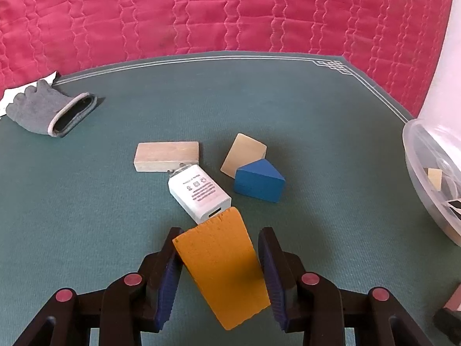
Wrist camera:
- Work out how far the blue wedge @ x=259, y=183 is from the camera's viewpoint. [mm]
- Looks like 187 millimetres.
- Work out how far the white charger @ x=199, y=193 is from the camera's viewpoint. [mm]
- Looks like 176 millimetres.
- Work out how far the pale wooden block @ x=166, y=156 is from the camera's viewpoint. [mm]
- Looks like 213 millimetres.
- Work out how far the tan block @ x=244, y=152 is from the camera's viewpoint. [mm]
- Looks like 208 millimetres.
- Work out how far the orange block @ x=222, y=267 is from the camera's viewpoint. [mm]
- Looks like 96 millimetres.
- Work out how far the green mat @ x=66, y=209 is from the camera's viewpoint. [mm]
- Looks like 183 millimetres.
